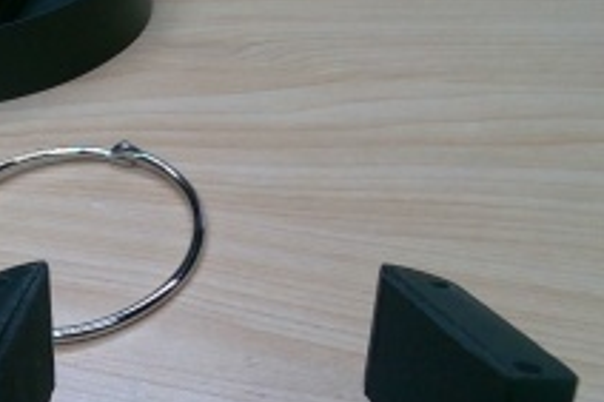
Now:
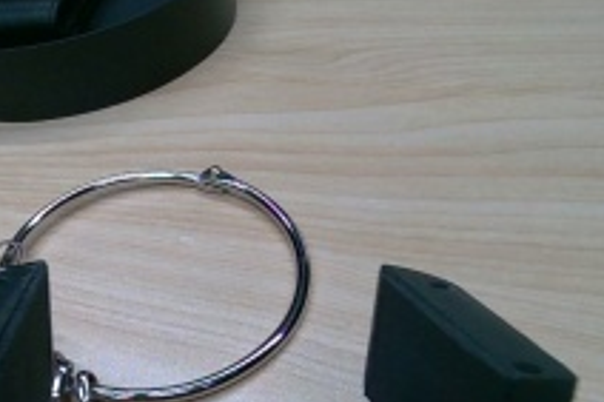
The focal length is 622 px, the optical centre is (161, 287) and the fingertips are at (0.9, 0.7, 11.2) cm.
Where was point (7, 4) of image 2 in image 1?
out of view
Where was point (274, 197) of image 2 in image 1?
[178, 167]
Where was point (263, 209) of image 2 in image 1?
[167, 178]
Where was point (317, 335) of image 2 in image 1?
[209, 279]
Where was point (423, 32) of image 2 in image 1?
[316, 28]
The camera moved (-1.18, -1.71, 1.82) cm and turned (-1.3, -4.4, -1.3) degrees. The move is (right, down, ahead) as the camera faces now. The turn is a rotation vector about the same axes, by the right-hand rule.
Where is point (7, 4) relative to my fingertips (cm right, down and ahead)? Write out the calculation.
In image 1: out of view, so can't triangulate
Depth ~ 27.1 cm
Right of the camera = (x - centre x) * depth / focal length = (7 - 161) * 27.1 / 622 = -6.7 cm
Down from the camera = (y - centre y) * depth / focal length = (4 - 287) * 27.1 / 622 = -12.3 cm
From the fingertips = (right, down, depth) - fingertips = (-6.7, -12.3, 27.1) - (0.9, 0.7, 11.2) = (-7.6, -13.0, 15.9) cm
Would closing now pinch that exact spot? no
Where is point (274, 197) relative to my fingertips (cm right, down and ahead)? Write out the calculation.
In image 1: (178, 167)
Lens distortion: small
With the camera's turn undone = (178, 167) rotated by (1.3, 4.4, 1.3) degrees = (229, 153)
Shift in x = 229 - 274 = -45 px
Pixels from centre = 229 - 161 = 68 px
Depth = (focal length * move right - pixels from centre * move ahead) / shift = (622 * (-1.18) - 68 * 1.82) / (-45) = (-733.96 - 123.76) / (-45) = -857.72 / (-45) = 19.1 cm
Right of the camera = (x - centre x) * depth / focal length = (274 - 161) * 19.1 / 622 = 3.5 cm
Down from the camera = (y - centre y) * depth / focal length = (197 - 287) * 19.1 / 622 = -2.8 cm
From the fingertips = (right, down, depth) - fingertips = (3.5, -2.8, 19.1) - (0.9, 0.7, 11.2) = (2.6, -3.5, 7.9) cm
Would closing now pinch that exact spot? no
